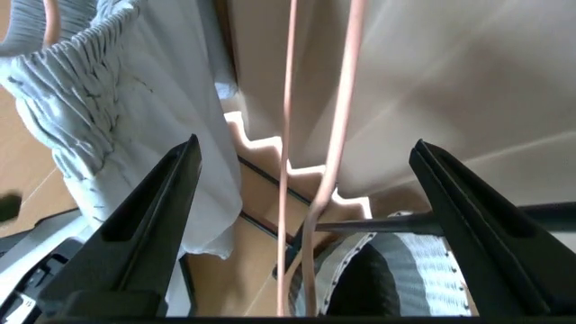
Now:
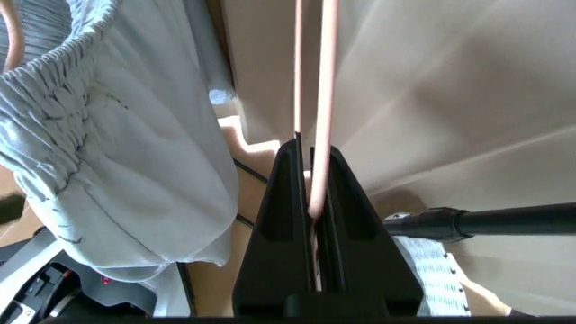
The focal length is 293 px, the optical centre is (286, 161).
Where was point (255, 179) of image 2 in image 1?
[257, 175]
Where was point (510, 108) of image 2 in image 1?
[516, 109]
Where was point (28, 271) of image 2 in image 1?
[29, 262]
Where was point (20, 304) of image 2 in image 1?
[20, 295]
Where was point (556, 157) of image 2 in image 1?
[560, 157]
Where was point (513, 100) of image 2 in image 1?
[519, 101]
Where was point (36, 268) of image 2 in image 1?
[37, 259]
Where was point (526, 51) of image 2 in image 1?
[534, 53]
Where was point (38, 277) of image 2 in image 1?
[38, 268]
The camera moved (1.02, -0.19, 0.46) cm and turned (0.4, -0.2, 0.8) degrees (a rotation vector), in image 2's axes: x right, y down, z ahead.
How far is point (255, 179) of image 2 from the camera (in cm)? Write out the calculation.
In image 1: (257, 175)
Lens distortion: small
Without the rotation = (257, 175) rotated by (-0.4, 0.2, -0.8) degrees = (258, 177)
Shift in x = 258 − 255 = 3 px, too small to triangulate
Depth by eye ≈ 105.4 cm
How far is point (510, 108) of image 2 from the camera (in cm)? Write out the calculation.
In image 1: (516, 109)
Lens distortion: small
Without the rotation = (516, 109) rotated by (-0.4, 0.2, -0.8) degrees = (517, 108)
Shift in x = 517 − 510 = 7 px, too small to triangulate
Depth by eye ≈ 32.1 cm
